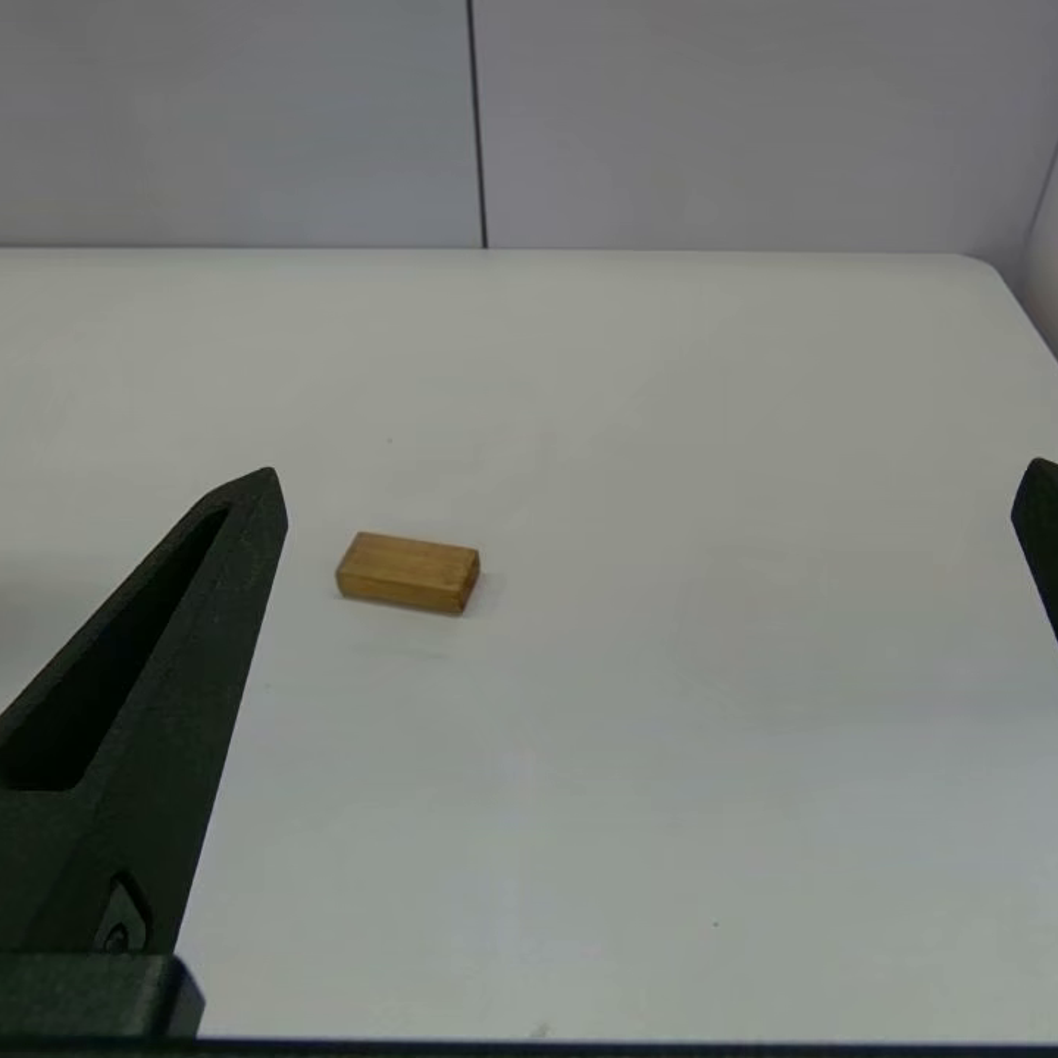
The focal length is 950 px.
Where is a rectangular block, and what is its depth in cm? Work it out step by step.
Location: (403, 570)
Edges: (341, 562), (474, 583)
Apparent size = sqrt((474 - 341)^2 + (583 - 562)^2) = 135 px
Actual size: about 6.1 cm
Depth = focal length * actual size / apparent size = 950 * 6.1 / 135 = 42.9 cm
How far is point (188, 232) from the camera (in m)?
0.698
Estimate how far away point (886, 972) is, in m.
0.285
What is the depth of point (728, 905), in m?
0.303
